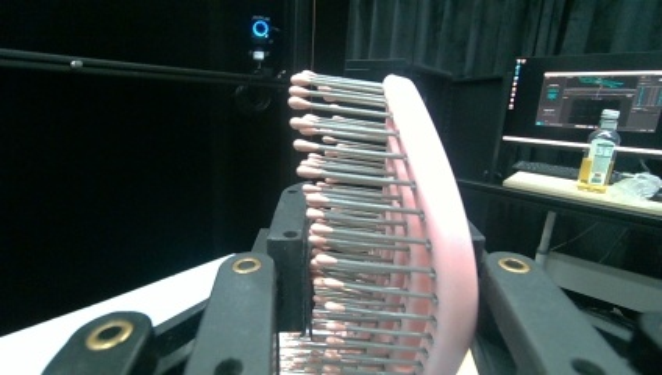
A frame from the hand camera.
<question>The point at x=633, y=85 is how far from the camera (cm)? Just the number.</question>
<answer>116.9</answer>
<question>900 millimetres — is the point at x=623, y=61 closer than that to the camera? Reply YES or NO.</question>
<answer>NO.</answer>
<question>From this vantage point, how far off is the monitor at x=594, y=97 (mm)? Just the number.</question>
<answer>1235</answer>
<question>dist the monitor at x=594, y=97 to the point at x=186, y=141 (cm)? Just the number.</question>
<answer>149.8</answer>
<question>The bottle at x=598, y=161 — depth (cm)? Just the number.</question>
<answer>100.9</answer>
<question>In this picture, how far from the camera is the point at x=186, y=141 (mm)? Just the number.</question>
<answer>1231</answer>
